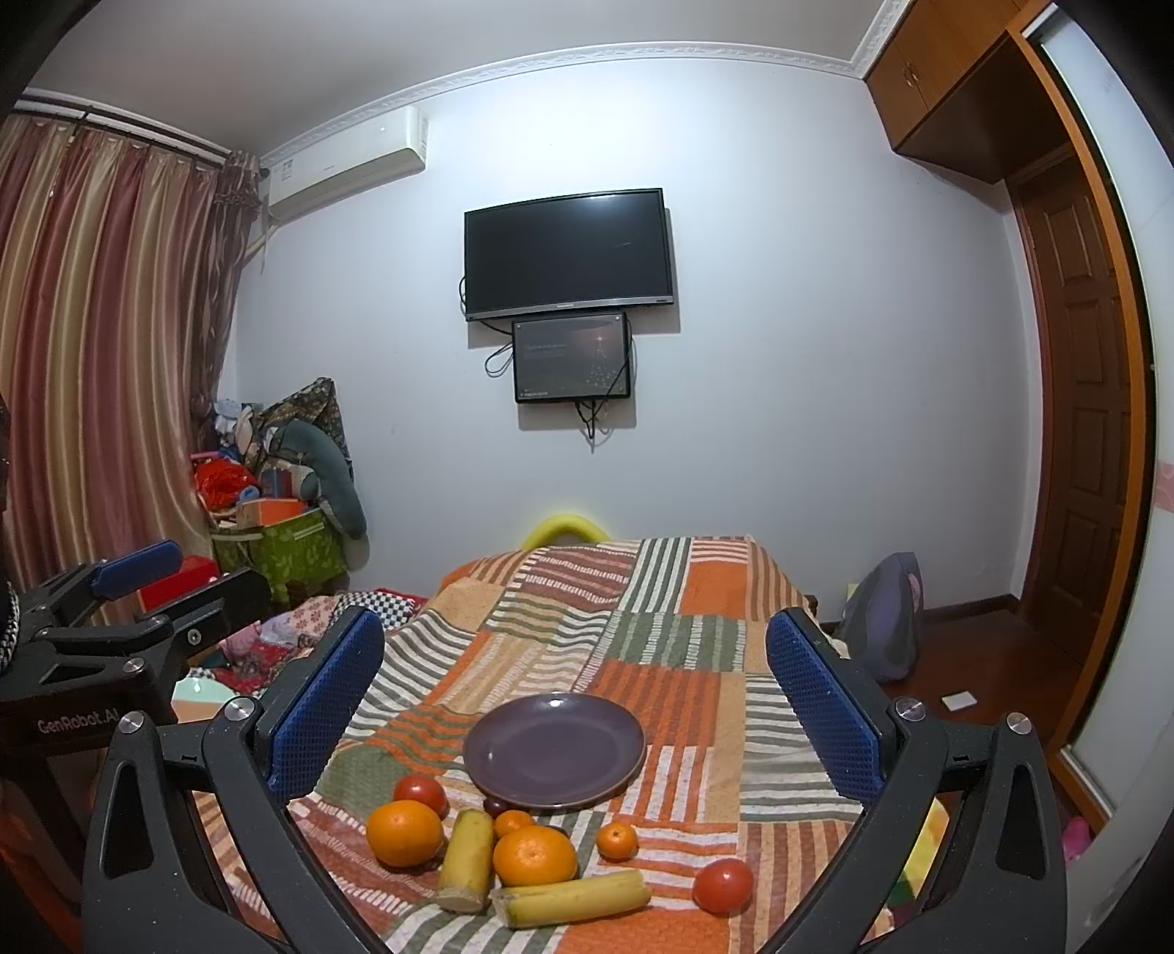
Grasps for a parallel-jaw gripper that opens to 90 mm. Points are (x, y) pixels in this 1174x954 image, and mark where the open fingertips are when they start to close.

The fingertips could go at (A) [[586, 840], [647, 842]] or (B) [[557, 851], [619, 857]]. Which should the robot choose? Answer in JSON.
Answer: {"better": "A", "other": "finger_hits_object"}

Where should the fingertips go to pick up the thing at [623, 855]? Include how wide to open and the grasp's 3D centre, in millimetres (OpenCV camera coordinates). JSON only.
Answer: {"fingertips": [[583, 844], [649, 845]], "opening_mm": 55, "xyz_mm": [35, 298, 290]}

